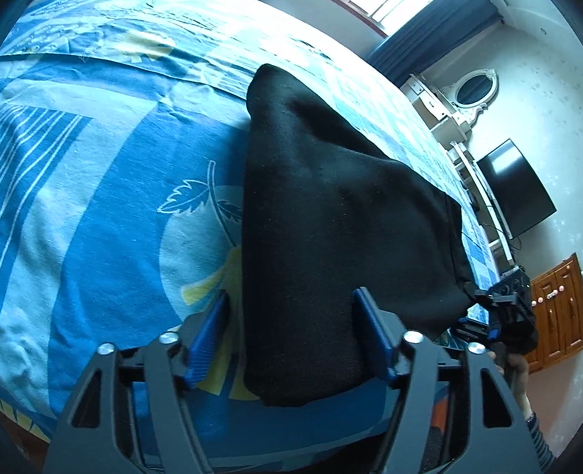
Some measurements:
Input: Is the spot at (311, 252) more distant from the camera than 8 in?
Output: Nope
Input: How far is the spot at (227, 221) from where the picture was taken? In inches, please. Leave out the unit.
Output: 5.5
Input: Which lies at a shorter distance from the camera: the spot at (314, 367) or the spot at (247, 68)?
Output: spot at (314, 367)
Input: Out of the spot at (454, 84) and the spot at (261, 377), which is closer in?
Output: spot at (261, 377)
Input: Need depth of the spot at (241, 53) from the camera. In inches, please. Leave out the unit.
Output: 10.7
